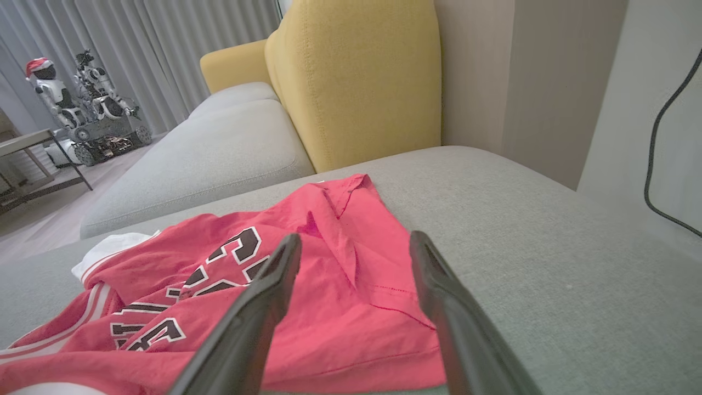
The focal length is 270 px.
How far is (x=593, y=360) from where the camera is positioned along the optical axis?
168 mm

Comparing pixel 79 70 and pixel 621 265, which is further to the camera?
pixel 79 70

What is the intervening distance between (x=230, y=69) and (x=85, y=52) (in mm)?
1503

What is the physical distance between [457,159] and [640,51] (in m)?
0.396

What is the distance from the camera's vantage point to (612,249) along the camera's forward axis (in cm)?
23.4

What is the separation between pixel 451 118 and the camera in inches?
24.18

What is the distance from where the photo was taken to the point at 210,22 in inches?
114.01

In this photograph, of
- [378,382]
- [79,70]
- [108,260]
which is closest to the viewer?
[378,382]

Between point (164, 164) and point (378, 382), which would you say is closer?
point (378, 382)

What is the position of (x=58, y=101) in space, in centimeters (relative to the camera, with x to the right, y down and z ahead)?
(-294.6, -118.8, 254.7)

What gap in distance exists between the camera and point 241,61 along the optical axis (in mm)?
2444

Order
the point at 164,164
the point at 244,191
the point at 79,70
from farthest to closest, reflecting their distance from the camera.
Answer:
the point at 79,70, the point at 164,164, the point at 244,191

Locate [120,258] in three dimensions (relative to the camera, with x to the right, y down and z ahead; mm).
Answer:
(-232, 39, 264)

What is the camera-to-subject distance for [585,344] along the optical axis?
17.7cm

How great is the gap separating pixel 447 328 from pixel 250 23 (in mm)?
3879

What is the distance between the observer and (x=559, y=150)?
1.849ft

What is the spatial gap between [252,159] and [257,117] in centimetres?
47.4

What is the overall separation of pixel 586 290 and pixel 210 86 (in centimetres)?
307.6

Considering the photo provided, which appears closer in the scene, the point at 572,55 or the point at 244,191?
the point at 572,55

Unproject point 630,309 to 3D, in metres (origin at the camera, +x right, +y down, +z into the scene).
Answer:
(0.204, 0.066, 0.189)

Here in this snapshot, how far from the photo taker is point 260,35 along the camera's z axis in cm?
308.7

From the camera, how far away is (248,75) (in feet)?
8.221

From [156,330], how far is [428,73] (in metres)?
0.609
